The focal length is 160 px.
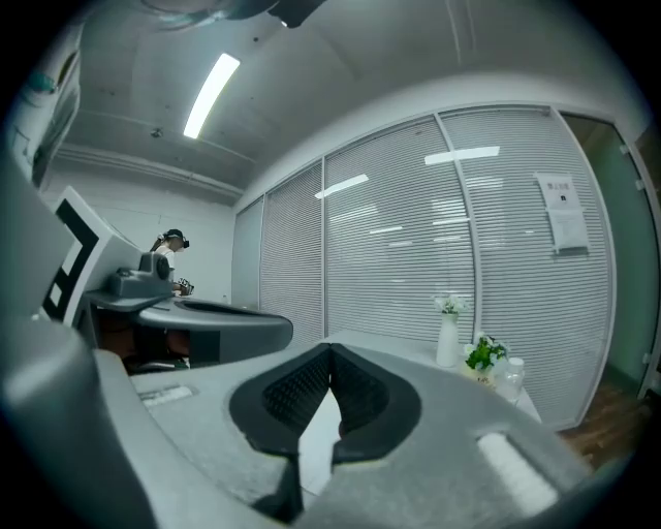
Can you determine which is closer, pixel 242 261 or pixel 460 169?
pixel 460 169

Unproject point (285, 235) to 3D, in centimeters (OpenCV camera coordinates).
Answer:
(-52.0, -31.5, 169.3)

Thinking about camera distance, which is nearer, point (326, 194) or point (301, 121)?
point (326, 194)

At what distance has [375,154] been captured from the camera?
3.745ft

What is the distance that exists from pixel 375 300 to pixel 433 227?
62.1 centimetres

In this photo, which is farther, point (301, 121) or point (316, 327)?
point (301, 121)

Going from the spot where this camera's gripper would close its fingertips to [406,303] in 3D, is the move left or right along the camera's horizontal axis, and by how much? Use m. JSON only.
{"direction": "right", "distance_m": 0.491}

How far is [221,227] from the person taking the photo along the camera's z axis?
99.24 inches

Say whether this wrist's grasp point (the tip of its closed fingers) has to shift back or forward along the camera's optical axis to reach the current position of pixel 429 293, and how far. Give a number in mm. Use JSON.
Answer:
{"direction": "forward", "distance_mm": 758}

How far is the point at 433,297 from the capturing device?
33.38 inches

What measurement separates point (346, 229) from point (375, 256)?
1.100 feet

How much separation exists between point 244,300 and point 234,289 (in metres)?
0.42

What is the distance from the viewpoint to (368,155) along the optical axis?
1.18 metres

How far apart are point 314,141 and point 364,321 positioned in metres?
2.01

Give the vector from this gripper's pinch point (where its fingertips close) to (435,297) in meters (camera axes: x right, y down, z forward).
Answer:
(0.639, 0.155, 0.735)

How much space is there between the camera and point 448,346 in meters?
0.53

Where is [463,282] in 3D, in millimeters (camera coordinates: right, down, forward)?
(770, 114, 753)

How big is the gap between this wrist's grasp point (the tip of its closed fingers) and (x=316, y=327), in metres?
1.34

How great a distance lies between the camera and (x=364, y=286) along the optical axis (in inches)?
44.20

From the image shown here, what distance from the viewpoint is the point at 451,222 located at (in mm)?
810

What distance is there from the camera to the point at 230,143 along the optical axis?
2.14m

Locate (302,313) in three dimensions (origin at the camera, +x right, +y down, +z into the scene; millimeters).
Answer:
(-288, 487, 1448)

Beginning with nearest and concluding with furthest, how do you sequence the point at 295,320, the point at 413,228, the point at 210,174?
the point at 413,228 → the point at 295,320 → the point at 210,174

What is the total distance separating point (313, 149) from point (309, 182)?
0.46m

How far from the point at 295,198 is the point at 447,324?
1.73m

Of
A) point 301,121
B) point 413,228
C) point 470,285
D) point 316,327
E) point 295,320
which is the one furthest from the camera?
point 301,121

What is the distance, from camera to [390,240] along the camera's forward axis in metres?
1.04
